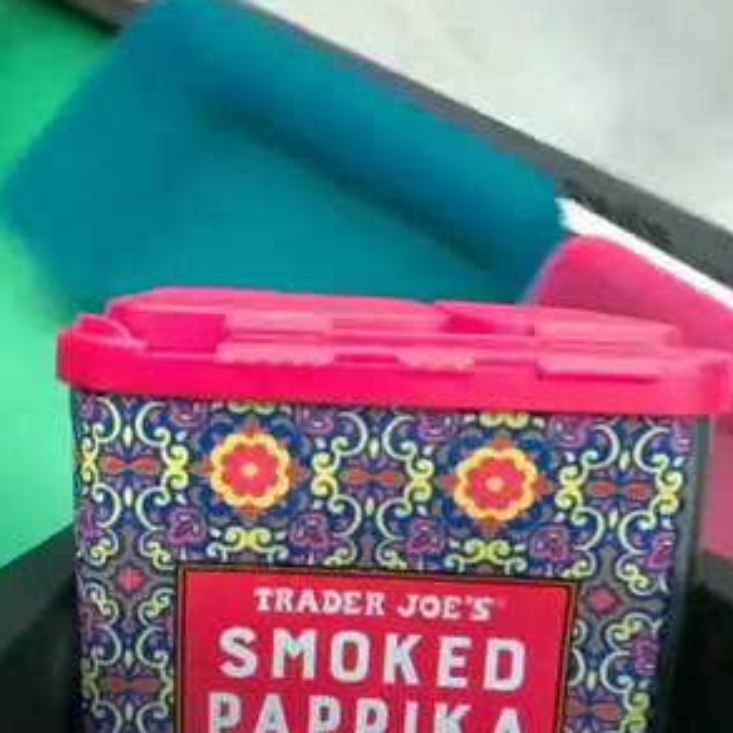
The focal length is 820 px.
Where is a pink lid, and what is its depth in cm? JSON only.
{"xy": [187, 342], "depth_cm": 7.7}
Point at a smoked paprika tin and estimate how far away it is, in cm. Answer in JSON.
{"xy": [387, 483], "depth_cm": 7.5}
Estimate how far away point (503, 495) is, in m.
0.075
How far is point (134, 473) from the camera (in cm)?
7.5
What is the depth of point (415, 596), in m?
0.077
